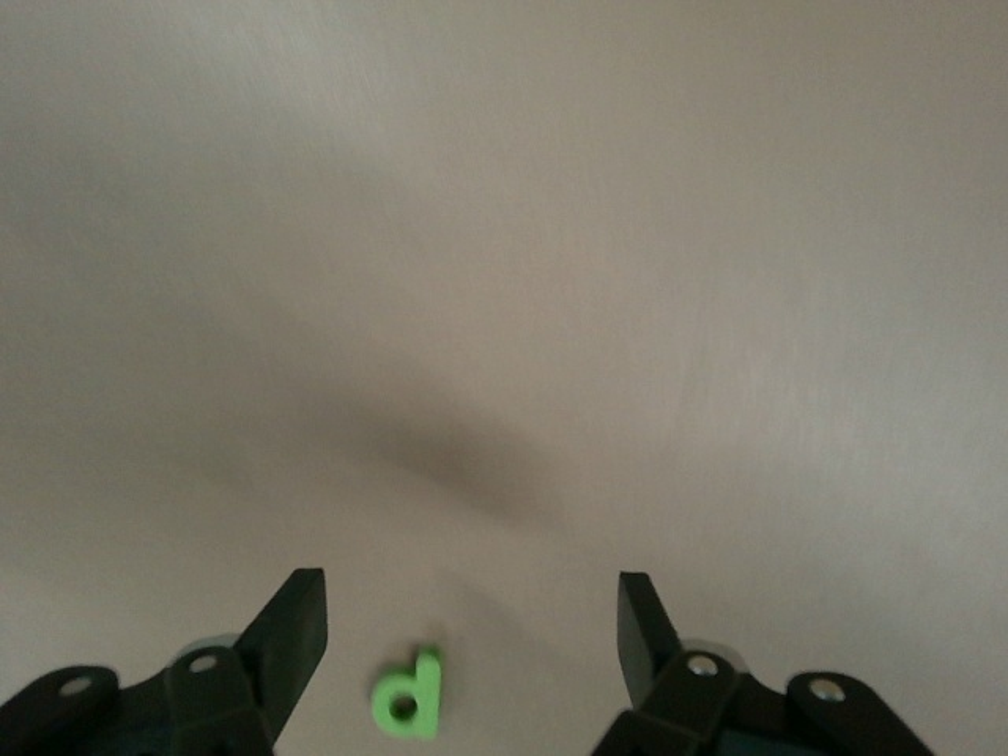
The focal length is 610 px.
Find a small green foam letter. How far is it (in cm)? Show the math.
Pixel: (407, 693)
Edges: (372, 693), (440, 693)
Size in the image = 440 - 372 = 68 px
True size ~ 2.5 cm
Depth = focal length * true size / size in the image = 610 * 2.5 / 68 = 22.4 cm
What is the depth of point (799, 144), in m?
0.19
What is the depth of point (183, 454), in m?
0.21
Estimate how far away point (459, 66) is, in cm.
19.0
